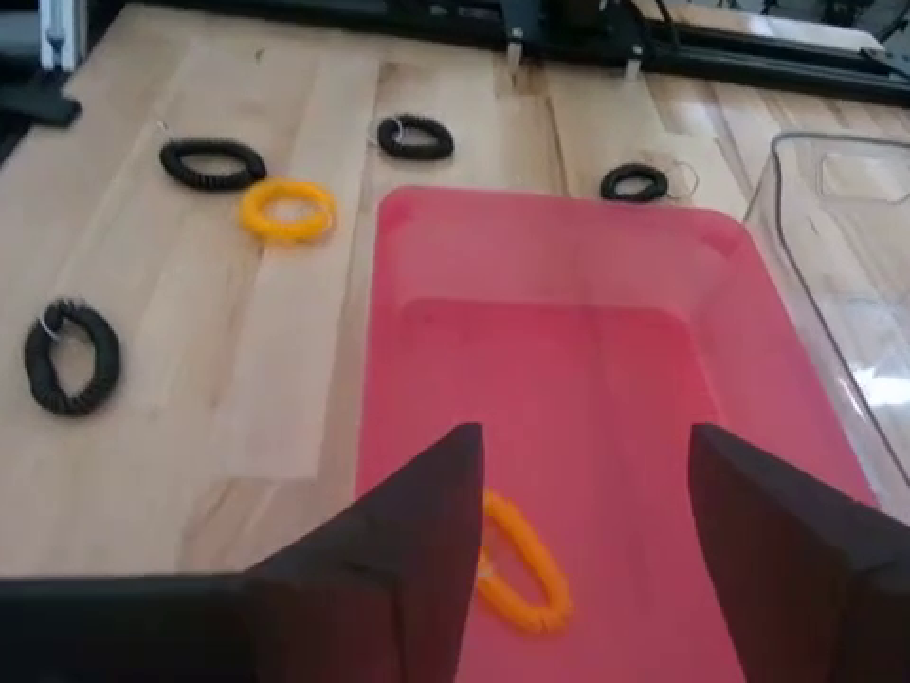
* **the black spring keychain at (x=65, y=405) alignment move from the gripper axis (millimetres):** 209 left, then 58 down
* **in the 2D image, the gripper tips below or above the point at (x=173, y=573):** above
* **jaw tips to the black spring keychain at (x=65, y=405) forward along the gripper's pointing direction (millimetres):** 135
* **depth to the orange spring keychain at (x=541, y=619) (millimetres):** 240
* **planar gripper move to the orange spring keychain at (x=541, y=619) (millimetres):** 7 left, then 130 down
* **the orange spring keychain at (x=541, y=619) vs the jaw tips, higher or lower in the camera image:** lower
